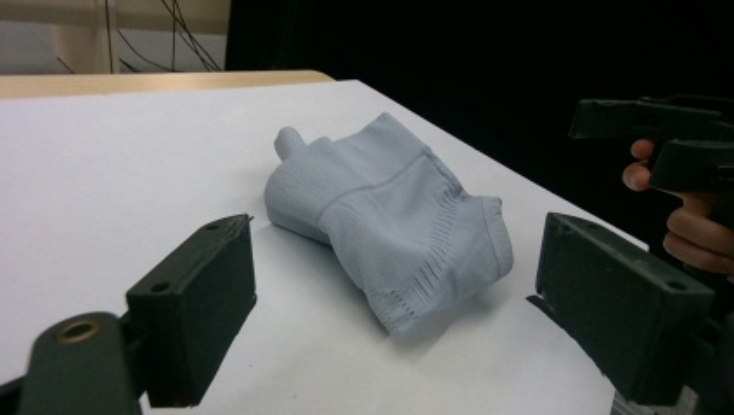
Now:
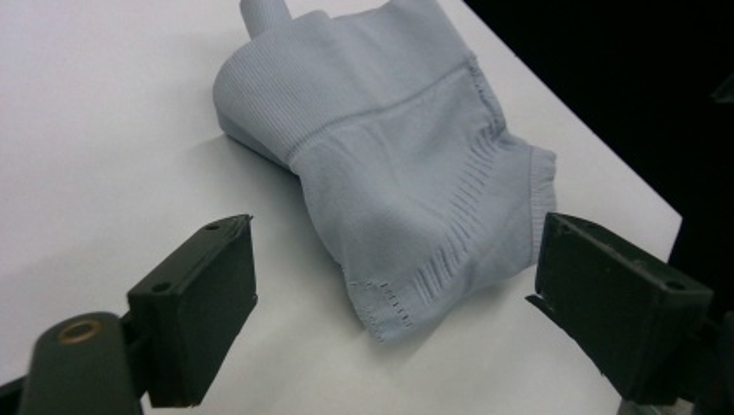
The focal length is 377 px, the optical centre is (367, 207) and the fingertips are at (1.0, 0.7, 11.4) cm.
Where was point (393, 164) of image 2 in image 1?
[386, 218]
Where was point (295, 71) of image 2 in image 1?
[315, 171]
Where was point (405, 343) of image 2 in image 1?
[420, 343]
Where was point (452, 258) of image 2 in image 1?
[435, 267]
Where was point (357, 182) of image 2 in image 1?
[363, 226]
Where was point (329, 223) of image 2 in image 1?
[349, 254]
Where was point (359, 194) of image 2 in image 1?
[366, 233]
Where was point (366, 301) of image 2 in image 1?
[383, 306]
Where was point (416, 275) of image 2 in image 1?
[413, 282]
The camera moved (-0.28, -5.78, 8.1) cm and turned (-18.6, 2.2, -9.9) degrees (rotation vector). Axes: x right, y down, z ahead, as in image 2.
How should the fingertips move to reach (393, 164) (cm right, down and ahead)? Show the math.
Match in image 1: (386, 218)
Lens distortion: small
With the camera's turn undone = (386, 218) rotated by (18.6, -2.2, 9.9) degrees = (381, 95)
Shift in y = 95 - 164 = -69 px
Pixels from centre = 95 - 207 = -112 px
Depth = (focal length * move down - pixels from centre * move ahead) / shift = (377 * (-5.78) - (-112) * 8.1) / (-69) = (-2179.06 - (-907.2)) / (-69) = -1271.86 / (-69) = 18.4 cm
Right of the camera = (x - centre x) * depth / focal length = (393 - 367) * 18.4 / 377 = 1.3 cm
Down from the camera = (y - centre y) * depth / focal length = (164 - 207) * 18.4 / 377 = -2.1 cm
Offset = (right, down, depth) - fingertips = (1.3, -2.1, 18.4) - (1.0, 0.7, 11.4) = (0.3, -2.8, 7.0) cm
Between the fingers? no
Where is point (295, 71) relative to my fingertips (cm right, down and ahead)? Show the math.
Match in image 1: (315, 171)
Lens distortion: small
With the camera's turn undone = (315, 171) rotated by (18.6, -2.2, 9.9) degrees = (314, 28)
Shift in y = 28 - 71 = -43 px
Pixels from centre = 28 - 207 = -179 px
Depth = (focal length * move down - pixels from centre * move ahead) / shift = (377 * (-5.78) - (-179) * 8.1) / (-43) = (-2179.06 - (-1449.9)) / (-43) = -729.16 / (-43) = 17.0 cm
Right of the camera = (x - centre x) * depth / focal length = (295 - 367) * 17.0 / 377 = -3.2 cm
Down from the camera = (y - centre y) * depth / focal length = (71 - 207) * 17.0 / 377 = -6.1 cm
Offset = (right, down, depth) - fingertips = (-3.2, -6.1, 17.0) - (1.0, 0.7, 11.4) = (-4.2, -6.8, 5.6) cm
Between the fingers? no
